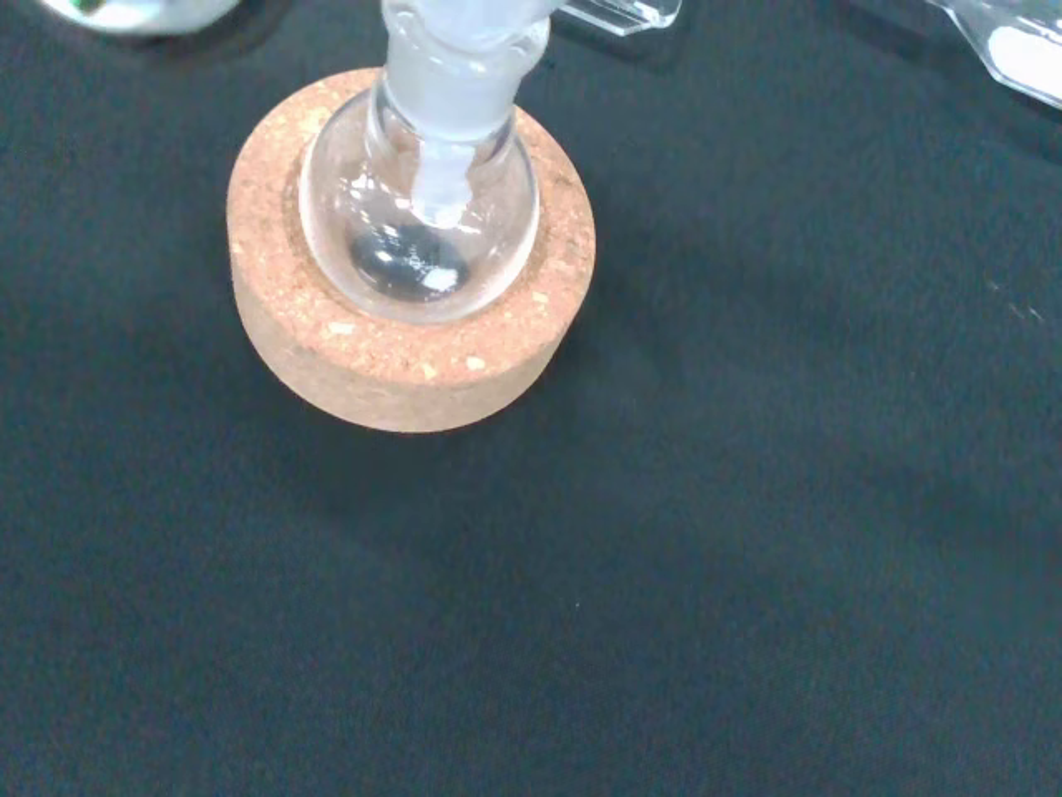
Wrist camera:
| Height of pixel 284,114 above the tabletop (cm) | 2.9 |
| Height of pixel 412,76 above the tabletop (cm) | 7.8 |
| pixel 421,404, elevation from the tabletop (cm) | 1.7 |
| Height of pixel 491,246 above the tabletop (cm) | 3.8 |
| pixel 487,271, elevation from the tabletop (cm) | 3.4 |
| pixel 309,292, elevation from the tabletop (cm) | 3.0 |
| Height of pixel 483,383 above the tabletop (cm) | 2.5 |
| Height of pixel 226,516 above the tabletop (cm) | 0.0 |
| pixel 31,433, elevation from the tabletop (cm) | 0.0 |
